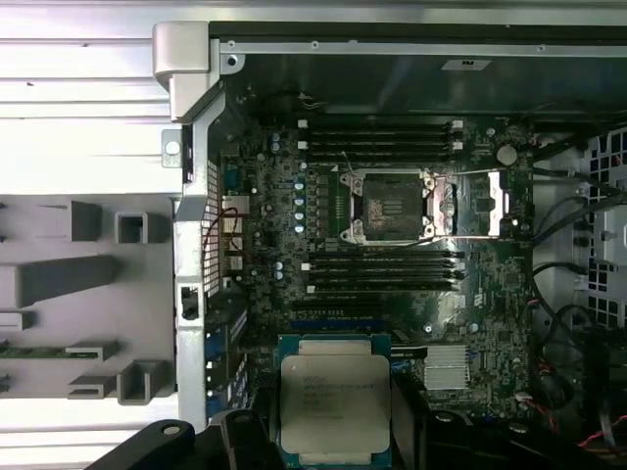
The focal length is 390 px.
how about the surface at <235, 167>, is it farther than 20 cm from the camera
yes

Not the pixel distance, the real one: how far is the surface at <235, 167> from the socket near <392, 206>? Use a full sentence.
The 3D distance between the surface at <235, 167> and the socket near <392, 206> comes to 15.8 cm.

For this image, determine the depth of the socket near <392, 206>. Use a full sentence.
Looking through the camera, the socket near <392, 206> is about 38.3 cm away.

